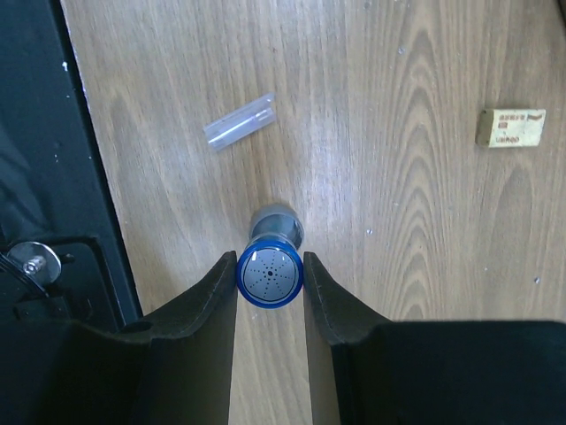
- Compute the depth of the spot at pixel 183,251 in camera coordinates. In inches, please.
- Roughly 8.6 in from the viewpoint.
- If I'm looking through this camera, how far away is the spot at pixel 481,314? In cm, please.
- Estimated at 26.1 cm.
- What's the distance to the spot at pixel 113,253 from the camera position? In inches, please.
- Somewhere near 8.6 in.
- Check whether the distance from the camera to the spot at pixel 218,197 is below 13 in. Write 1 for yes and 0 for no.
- 1
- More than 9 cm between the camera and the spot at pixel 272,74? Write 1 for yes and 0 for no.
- 1
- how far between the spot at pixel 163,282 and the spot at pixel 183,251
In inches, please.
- 1.0 in
